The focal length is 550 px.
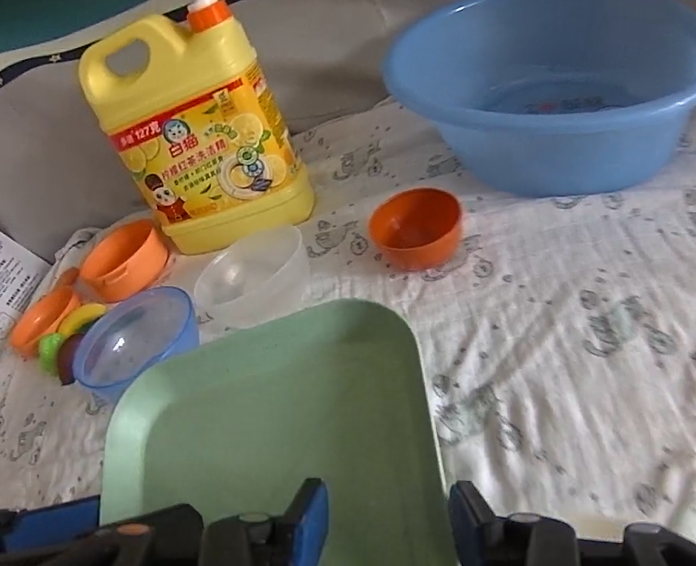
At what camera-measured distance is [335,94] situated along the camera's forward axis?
55.6cm

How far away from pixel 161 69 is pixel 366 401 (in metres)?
0.35

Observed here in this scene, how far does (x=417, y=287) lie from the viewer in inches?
14.69

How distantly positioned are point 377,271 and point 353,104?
0.24 meters

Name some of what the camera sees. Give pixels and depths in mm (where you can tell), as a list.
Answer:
- clear white bowl [253, 274]
- blue clear bowl [141, 344]
- yellow detergent jug [207, 130]: 429 mm
- big blue basin [554, 86]: 492 mm
- green square plate [277, 418]: 183 mm
- small orange bowl [415, 228]: 401 mm

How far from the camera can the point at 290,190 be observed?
1.557 feet

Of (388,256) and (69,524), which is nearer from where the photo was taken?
(69,524)

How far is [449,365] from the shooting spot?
314 millimetres

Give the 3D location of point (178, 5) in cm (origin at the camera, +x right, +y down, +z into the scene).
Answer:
(-19.2, -31.5, 54.2)

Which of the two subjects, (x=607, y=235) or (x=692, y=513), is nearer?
(x=692, y=513)

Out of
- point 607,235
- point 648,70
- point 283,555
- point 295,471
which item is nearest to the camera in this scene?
point 283,555

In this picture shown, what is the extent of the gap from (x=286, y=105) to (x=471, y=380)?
0.39 m

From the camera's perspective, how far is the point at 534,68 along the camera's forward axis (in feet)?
1.62

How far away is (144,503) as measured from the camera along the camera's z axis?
180 mm

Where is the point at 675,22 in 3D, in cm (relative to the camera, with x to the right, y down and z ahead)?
(26.4, -23.0, 36.5)

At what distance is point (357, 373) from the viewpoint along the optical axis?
0.18 meters

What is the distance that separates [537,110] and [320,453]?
0.43 metres

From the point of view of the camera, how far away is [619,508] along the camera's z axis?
8.28 inches
